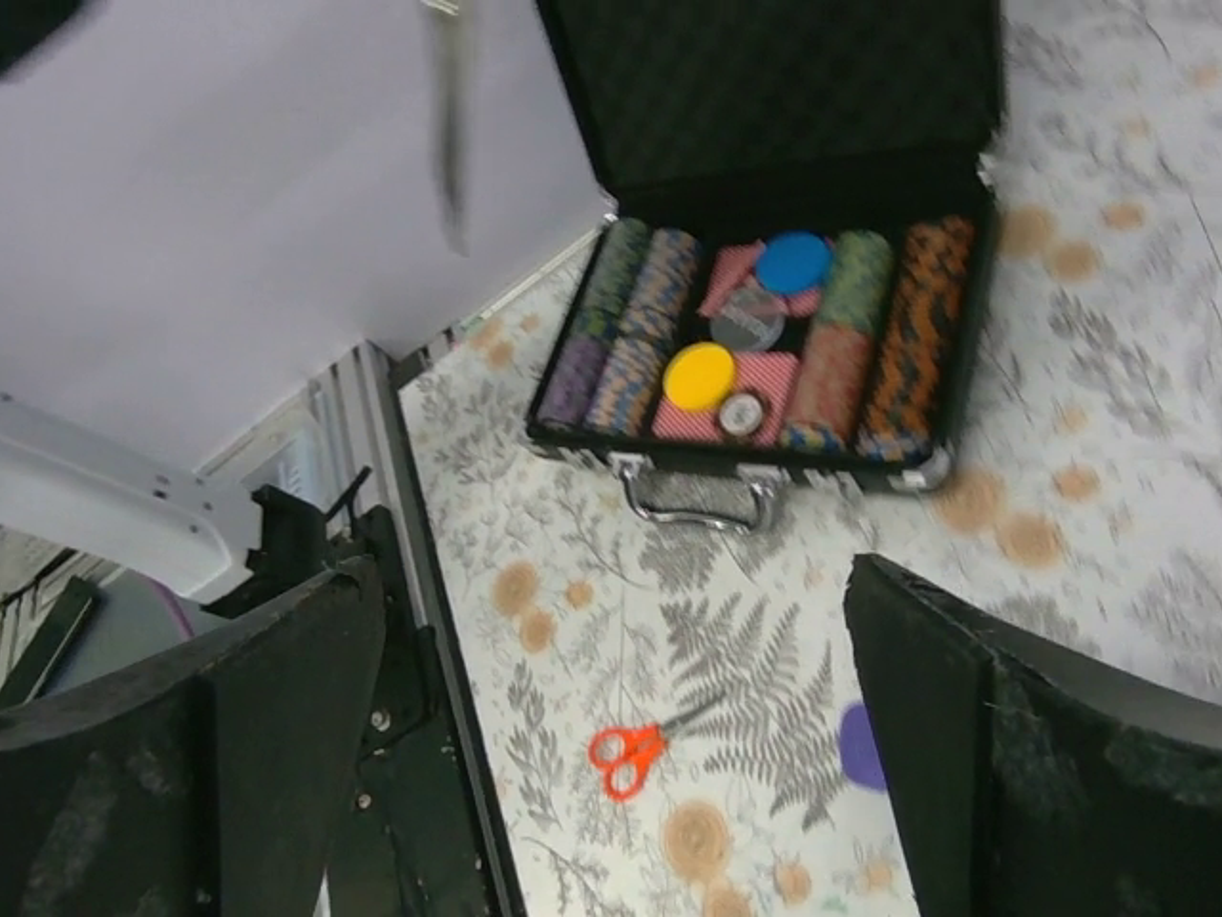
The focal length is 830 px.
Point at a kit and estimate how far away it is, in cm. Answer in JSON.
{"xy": [764, 354], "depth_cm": 54.0}
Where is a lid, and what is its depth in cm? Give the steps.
Position in the image: (720, 86)
Edge pixels: (569, 99), (1003, 99)
Size in the image = 1003 - 569 = 434 px
Physical size ≈ 30.1 cm
Depth = focal length × physical size / size in the image = 830 × 30.1 / 434 = 57.6 cm
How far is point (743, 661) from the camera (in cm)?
47.8
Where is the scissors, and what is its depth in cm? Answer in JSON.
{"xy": [625, 749], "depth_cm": 48.9}
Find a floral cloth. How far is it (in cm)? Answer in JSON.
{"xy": [1175, 516], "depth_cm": 39.9}
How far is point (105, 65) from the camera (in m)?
0.576
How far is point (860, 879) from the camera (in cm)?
39.9
